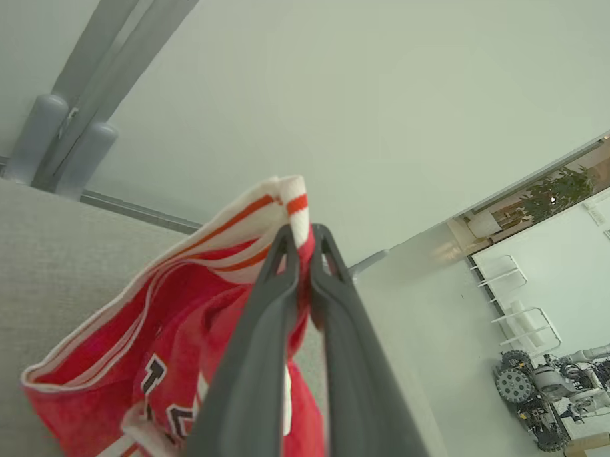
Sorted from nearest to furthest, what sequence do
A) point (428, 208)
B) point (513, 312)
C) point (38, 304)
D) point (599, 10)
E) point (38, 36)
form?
point (38, 304) → point (38, 36) → point (599, 10) → point (428, 208) → point (513, 312)

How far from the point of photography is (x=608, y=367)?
191.3 centimetres

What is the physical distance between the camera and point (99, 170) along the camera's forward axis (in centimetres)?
54.9

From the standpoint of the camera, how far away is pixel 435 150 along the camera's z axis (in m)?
0.749

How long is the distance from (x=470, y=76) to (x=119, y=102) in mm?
591

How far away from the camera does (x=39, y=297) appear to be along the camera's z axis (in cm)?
20.0

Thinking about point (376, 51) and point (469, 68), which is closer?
point (376, 51)

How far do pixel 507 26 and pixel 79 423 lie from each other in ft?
2.335

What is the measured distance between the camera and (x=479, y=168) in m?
0.859

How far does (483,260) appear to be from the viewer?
3.785 meters

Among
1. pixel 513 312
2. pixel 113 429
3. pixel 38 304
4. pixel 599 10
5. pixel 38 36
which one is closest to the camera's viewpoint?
pixel 113 429

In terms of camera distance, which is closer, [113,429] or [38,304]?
[113,429]

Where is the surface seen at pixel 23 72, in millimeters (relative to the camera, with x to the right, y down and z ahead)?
(-370, -205, 394)

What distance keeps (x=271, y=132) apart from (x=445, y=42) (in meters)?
0.317

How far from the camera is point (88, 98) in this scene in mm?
447

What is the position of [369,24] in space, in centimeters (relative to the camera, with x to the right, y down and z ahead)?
(9.2, -29.0, 45.4)

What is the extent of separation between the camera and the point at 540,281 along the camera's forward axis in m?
3.328

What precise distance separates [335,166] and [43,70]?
51.8cm

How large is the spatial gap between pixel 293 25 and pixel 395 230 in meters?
0.752

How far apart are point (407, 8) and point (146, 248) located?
0.465 m

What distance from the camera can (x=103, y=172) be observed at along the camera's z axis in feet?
1.830

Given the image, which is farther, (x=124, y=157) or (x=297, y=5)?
(x=124, y=157)

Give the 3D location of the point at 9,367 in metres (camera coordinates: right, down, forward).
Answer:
(-0.162, 0.077, 0.169)
